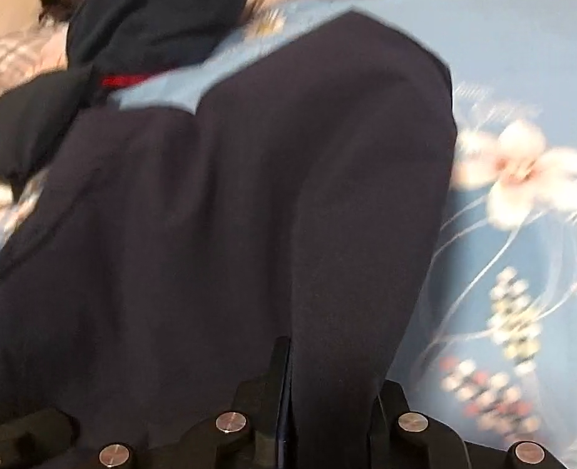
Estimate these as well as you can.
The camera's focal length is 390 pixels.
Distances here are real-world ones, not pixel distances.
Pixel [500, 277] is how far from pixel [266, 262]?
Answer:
0.135 m
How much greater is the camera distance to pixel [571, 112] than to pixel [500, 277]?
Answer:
0.058 m
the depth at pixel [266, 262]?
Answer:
0.144 m
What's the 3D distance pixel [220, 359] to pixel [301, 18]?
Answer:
0.575 m
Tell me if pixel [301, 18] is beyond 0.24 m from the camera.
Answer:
Yep
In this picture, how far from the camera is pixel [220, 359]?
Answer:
0.135 m
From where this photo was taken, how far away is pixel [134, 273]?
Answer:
0.154 m
